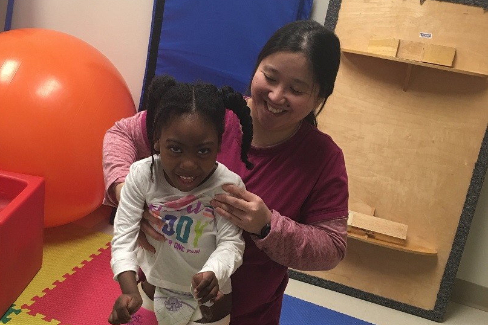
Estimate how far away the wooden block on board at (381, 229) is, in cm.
240.0
